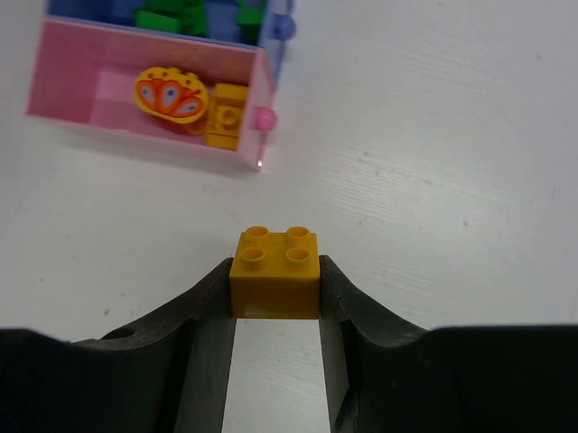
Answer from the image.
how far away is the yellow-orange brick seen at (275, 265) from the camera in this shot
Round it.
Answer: Somewhere near 5 in.
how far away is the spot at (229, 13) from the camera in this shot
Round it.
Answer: Somewhere near 12 in.
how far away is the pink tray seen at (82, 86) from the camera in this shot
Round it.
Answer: Somewhere near 12 in.
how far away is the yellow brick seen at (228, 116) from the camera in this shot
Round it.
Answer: Somewhere near 12 in.
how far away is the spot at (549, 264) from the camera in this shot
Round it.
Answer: Somewhere near 12 in.
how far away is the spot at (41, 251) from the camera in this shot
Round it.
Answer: Somewhere near 13 in.
